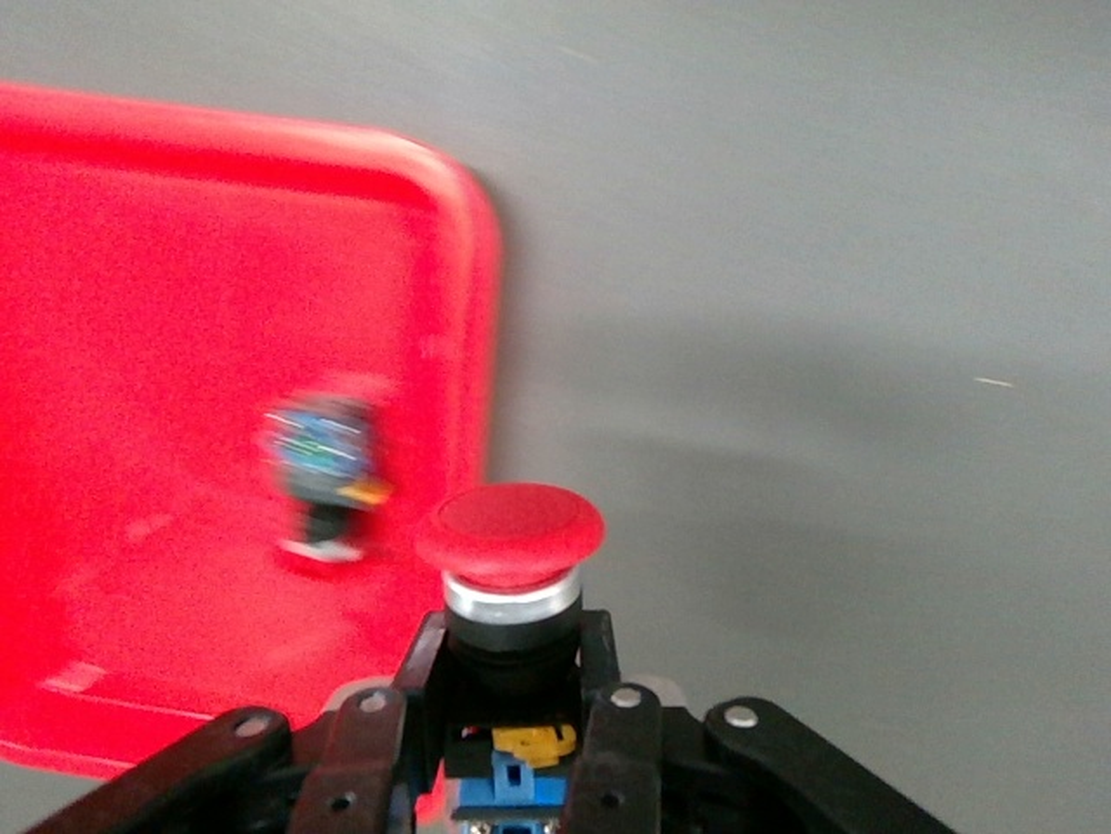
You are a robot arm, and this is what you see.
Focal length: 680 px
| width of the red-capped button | 38 mm. |
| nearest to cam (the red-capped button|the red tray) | The red-capped button. |
